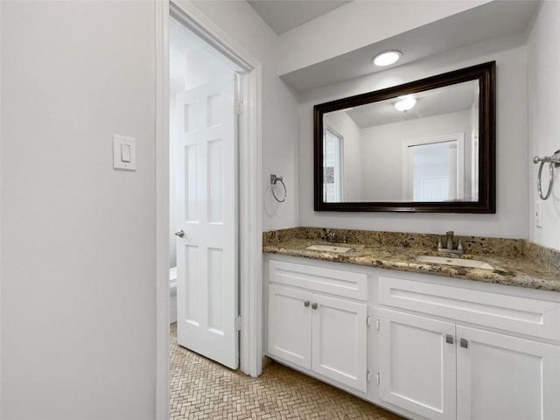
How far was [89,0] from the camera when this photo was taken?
0.90 metres

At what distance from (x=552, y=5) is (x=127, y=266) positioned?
83.4 inches

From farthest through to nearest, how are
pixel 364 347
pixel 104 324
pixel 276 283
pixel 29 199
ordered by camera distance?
pixel 276 283
pixel 364 347
pixel 104 324
pixel 29 199

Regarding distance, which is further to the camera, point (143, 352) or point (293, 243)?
point (293, 243)

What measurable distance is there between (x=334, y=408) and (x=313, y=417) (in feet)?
0.48

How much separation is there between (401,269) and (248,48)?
162 centimetres

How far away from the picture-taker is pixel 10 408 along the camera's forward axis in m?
0.73

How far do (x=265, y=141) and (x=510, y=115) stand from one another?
4.88ft

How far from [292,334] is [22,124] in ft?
5.32

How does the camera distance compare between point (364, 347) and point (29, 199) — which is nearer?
point (29, 199)

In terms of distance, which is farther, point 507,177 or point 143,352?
point 507,177

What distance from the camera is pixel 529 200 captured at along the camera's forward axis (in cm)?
141

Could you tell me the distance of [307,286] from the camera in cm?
155

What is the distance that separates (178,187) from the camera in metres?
2.02

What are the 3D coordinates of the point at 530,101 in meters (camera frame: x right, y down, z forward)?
(1.38, -0.60, 1.38)

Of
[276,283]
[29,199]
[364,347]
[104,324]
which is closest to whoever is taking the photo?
[29,199]

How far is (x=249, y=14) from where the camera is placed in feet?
5.41

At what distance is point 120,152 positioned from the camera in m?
0.98

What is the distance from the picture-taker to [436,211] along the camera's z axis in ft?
5.37

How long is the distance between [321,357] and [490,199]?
4.53 feet

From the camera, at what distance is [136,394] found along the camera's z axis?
1.03 m

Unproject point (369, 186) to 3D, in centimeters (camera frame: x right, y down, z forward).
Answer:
(68, -18, 190)

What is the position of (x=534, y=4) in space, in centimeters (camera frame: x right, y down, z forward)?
(125, -101, 123)
